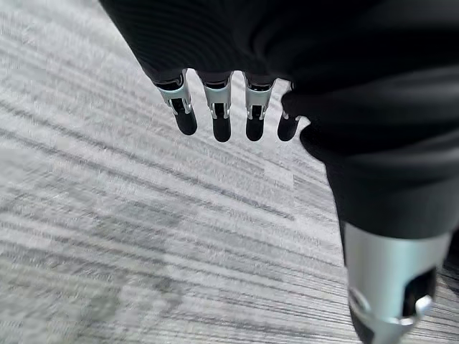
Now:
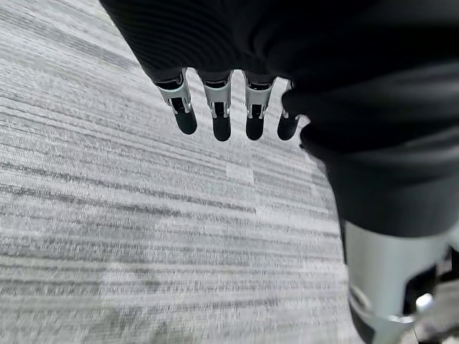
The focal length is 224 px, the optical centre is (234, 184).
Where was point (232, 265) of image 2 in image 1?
[264, 277]
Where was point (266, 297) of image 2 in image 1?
[301, 326]
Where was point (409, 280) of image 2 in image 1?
on the gripper
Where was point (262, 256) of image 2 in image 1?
[300, 273]
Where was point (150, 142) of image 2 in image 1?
hidden
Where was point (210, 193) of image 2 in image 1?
[246, 190]
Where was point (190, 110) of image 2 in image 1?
on the gripper
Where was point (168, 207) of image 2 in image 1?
[199, 196]
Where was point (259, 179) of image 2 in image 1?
[299, 184]
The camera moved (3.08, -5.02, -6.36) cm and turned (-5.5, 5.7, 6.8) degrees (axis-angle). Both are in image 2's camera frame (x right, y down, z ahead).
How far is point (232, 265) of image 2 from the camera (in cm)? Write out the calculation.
In image 1: (264, 277)
Lens distortion: small
Without the rotation = (264, 277) rotated by (5.5, -5.7, -6.8) degrees = (250, 249)
Shift in x = 250 - 232 = 18 px
Pixels from centre = 250 - 234 = 16 px
Depth = (focal length · move right - pixels from centre · move ahead) / shift = (224 · 3.08 - 16 · (-6.36)) / 18 = (689.92 - (-101.76)) / 18 = 791.68 / 18 = 44.0 cm
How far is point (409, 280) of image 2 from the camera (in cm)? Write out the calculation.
In image 1: it moves with the camera, so can't triangulate
Depth ≈ 7.0 cm
